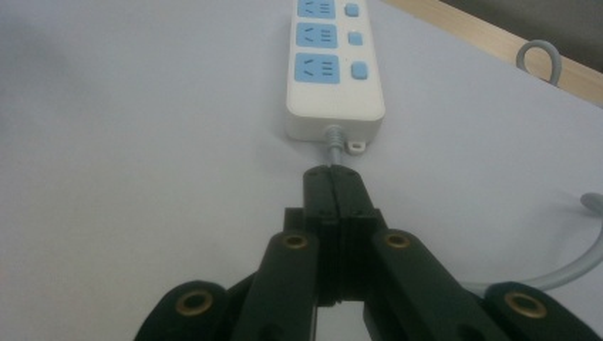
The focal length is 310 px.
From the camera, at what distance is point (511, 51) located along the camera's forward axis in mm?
359

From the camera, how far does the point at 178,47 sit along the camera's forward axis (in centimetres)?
28.8

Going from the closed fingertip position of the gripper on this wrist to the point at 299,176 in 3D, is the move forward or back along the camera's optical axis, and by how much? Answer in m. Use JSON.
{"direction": "forward", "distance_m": 0.108}

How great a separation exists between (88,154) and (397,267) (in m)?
0.234

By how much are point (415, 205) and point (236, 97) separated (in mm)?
164

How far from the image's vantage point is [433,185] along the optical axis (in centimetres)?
22.4

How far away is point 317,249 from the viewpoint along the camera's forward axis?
0.230 ft

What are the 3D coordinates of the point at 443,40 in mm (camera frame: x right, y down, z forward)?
(148, -136, 321)

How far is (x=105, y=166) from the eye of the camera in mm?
215

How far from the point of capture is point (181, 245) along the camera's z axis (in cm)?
18.9

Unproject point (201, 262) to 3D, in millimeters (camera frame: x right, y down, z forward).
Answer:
(-60, 55, 184)

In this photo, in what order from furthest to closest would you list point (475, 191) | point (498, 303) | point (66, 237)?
point (475, 191) > point (66, 237) > point (498, 303)

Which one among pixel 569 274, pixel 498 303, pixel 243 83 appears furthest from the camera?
pixel 243 83

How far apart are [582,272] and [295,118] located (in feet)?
0.589

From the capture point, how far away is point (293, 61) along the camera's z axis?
0.241m

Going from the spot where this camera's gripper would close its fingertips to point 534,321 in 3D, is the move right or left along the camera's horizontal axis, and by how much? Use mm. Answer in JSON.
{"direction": "right", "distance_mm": 30}

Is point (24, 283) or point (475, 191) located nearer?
point (24, 283)

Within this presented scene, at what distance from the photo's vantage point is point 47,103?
241 millimetres

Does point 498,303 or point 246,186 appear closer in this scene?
point 498,303

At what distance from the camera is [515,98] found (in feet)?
0.919

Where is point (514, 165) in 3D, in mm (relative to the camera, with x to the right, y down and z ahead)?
(166, -4, 239)

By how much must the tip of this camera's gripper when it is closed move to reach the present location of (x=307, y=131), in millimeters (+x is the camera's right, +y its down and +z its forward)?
(-4, -35, 112)

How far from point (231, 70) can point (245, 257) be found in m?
0.169

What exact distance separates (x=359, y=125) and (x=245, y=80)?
4.46 inches

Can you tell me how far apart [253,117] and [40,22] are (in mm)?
237

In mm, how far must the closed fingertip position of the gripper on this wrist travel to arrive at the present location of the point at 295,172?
110

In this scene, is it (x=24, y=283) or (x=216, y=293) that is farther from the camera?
(x=24, y=283)
